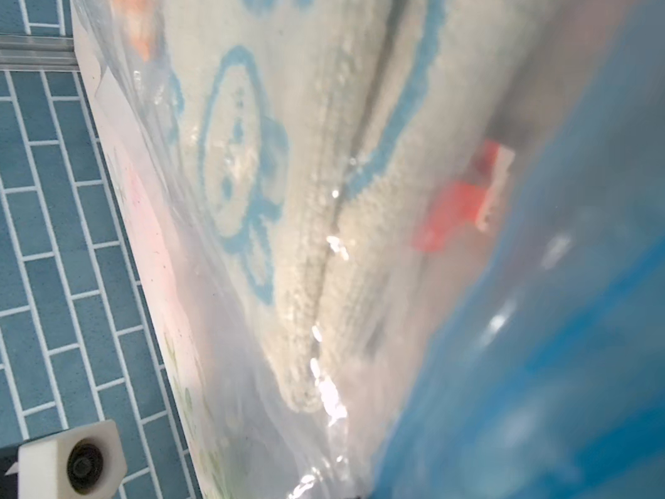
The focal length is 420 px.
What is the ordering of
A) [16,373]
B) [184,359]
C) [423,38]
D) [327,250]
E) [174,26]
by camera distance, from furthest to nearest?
[16,373] → [184,359] → [174,26] → [327,250] → [423,38]

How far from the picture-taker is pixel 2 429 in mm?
564

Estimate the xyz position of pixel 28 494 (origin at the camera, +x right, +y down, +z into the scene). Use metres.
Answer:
(-0.103, 0.078, 0.150)

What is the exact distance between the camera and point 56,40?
687mm

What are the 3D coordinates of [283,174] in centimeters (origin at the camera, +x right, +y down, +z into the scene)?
(-1.1, -1.7, 10.6)

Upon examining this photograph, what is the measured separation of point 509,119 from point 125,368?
0.688 m

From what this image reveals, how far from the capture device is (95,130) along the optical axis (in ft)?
2.312

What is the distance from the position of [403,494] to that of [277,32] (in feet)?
0.337

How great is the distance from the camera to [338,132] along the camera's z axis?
0.086 m

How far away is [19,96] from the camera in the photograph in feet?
2.212

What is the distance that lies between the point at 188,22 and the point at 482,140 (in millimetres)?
111

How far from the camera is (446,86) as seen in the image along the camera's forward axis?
0.067 m

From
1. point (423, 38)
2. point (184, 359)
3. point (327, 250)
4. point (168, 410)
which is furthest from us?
point (168, 410)

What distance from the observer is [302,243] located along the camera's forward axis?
106mm

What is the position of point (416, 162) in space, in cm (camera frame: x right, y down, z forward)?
(1.5, -1.4, 7.5)

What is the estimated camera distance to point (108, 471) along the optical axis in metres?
0.159

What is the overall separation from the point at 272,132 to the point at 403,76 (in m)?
0.044

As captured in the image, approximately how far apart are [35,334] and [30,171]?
218 mm

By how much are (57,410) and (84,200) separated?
0.919 feet

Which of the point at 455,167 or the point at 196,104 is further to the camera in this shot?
the point at 196,104

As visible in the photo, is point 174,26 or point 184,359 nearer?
point 174,26

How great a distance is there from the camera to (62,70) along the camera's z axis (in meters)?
0.707

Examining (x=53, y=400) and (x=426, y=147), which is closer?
(x=426, y=147)
